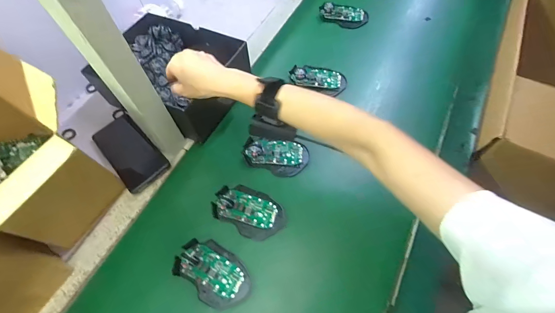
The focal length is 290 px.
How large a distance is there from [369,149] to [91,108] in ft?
1.851

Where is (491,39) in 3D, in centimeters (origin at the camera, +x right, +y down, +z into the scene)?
(53.2, -29.0, 70.9)

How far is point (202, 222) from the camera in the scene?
537 mm

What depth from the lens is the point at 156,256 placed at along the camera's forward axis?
0.509 m

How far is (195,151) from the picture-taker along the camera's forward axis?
537 millimetres

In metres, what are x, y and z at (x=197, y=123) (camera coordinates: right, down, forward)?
(-0.149, -0.061, 0.532)

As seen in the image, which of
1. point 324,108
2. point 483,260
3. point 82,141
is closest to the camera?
point 483,260

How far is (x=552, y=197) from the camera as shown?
56.1 centimetres

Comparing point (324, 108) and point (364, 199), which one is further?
point (364, 199)

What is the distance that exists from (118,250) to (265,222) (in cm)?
25.3

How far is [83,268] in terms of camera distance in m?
0.439

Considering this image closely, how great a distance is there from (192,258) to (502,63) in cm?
73.5

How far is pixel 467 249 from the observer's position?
251 millimetres

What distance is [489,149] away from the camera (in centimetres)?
55.1

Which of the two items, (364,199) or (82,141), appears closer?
(364,199)

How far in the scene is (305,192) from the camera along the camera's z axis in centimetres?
51.7

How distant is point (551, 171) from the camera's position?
1.703 ft

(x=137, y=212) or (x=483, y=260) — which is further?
(x=137, y=212)

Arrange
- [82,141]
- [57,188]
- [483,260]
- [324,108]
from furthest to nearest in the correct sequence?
[82,141], [57,188], [324,108], [483,260]

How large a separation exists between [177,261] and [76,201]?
0.187 meters

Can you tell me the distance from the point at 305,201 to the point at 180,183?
0.235m

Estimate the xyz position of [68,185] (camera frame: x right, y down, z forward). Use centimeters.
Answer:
(-31.8, 4.4, 43.5)

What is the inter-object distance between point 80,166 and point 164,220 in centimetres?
16.0
